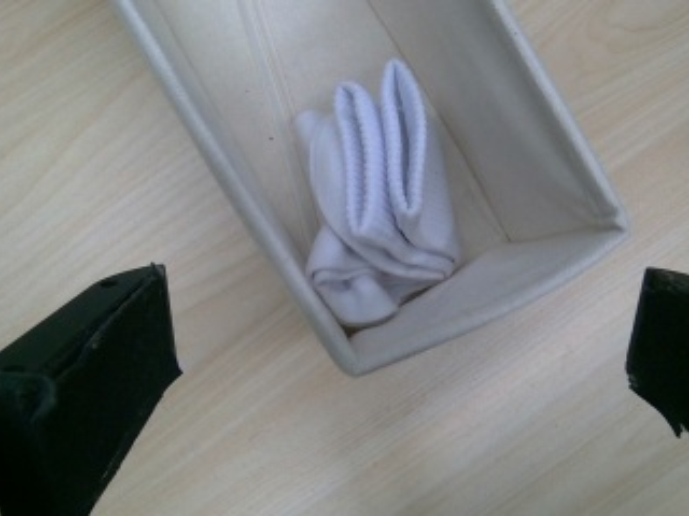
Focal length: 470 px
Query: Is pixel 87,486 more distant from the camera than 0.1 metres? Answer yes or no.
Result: No
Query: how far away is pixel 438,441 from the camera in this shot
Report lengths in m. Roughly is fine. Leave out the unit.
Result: 0.24
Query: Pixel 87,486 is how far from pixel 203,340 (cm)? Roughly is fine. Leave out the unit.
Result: 18
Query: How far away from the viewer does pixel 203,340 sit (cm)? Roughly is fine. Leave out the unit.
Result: 24
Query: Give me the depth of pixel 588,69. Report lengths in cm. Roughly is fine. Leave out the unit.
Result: 25
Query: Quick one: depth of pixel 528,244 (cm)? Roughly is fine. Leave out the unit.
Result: 20
